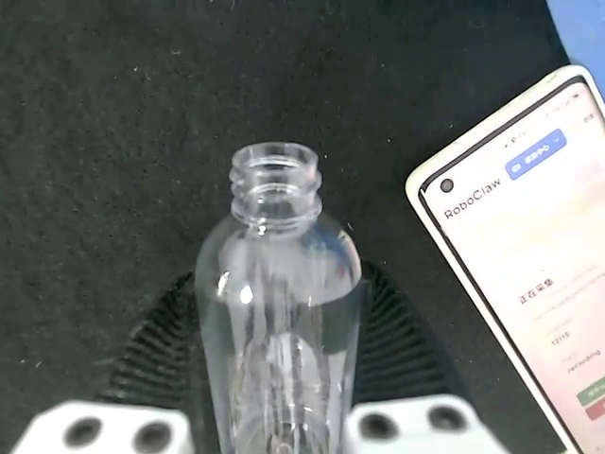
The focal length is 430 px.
Question: Could you estimate how far the point at (170,61) is from the camera (mm)?
Answer: It's about 145 mm away.

Question: Could you estimate how far the point at (327,38) is from the camera (mm)?
Answer: It's about 146 mm away.

Question: Could you estimate how far the point at (388,148) is from the camera (mm)?
Answer: It's about 155 mm away.

Question: Could you estimate how far the point at (14,75) is from the camera (mm)?
Answer: It's about 143 mm away.

Question: Could you estimate how far the point at (120,188) is from the camera (mm)?
Answer: It's about 154 mm away.

Question: Could you estimate how far the point at (519,207) is from the camera (mm)?
Answer: It's about 161 mm away.

Question: Compute the depth of the point at (339,140) in camera coordinates. Measure in mm.
Answer: I'd estimate 154 mm.

